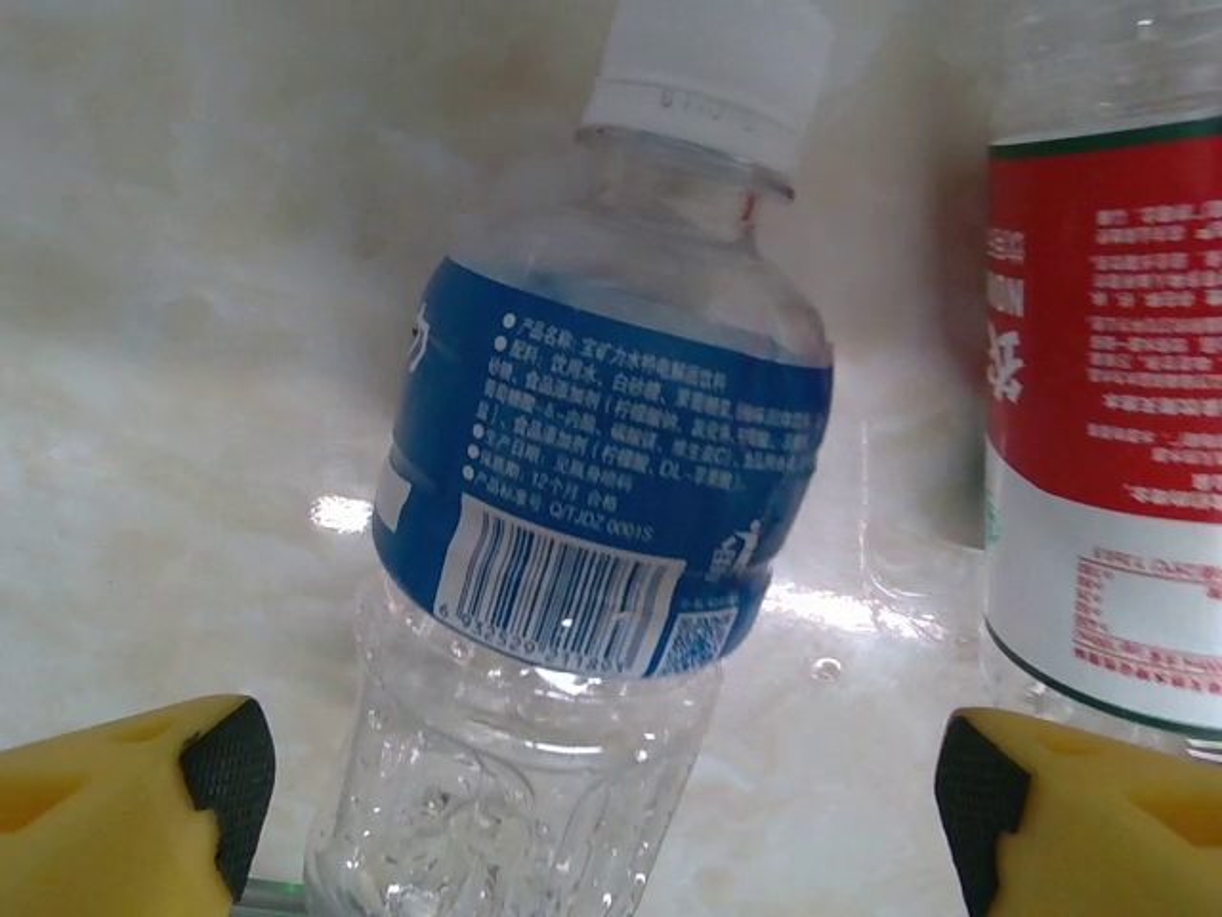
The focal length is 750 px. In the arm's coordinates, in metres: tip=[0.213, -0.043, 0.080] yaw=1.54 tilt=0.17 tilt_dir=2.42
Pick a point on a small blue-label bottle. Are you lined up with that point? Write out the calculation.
Small blue-label bottle: pixel (602, 476)
Going straight down, the gripper lands at: (598, 704)
Offset right in the image: about 0.000 m
Offset up in the image: about 0.033 m
Image right, in the arm's axes = (cos(yaw), sin(yaw)) = (cos(1.54), sin(1.54)) = (0.031, 1.000)
Image up, in the arm's axes = (-sin(yaw), cos(yaw)) = (-1.000, 0.031)
Move = offset right * image right + offset up * image up = 0.000 * (0.031, 1.000) + 0.033 * (-1.000, 0.031) = (-0.033, 0.001) m
Goal = tip + move = (0.213, -0.043) + (-0.033, 0.001) = (0.180, -0.042) m
Length of the move = sqrt((-0.033)^2 + 0.001^2) = 0.033 m
Lined up (within 0.02 m)? 0.033 >= 0.02, so no
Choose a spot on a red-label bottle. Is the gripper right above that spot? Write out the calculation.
Red-label bottle: pixel (1106, 383)
Going straight down, the gripper lands at: (598, 704)
Offset right in the image: about 0.075 m
Offset up in the image: about 0.040 m
Image right, in the arm's axes = (cos(yaw), sin(yaw)) = (cos(1.54), sin(1.54)) = (0.031, 1.000)
Image up, in the arm's axes = (-sin(yaw), cos(yaw)) = (-1.000, 0.031)
Move = offset right * image right + offset up * image up = 0.075 * (0.031, 1.000) + 0.040 * (-1.000, 0.031) = (-0.038, 0.076) m
Goal = tip + move = (0.213, -0.043) + (-0.038, 0.076) = (0.175, 0.033) m
Length of the move = sqrt((-0.038)^2 + 0.076^2) = 0.085 m
Lined up (within 0.02 m)? 0.085 >= 0.02, so no
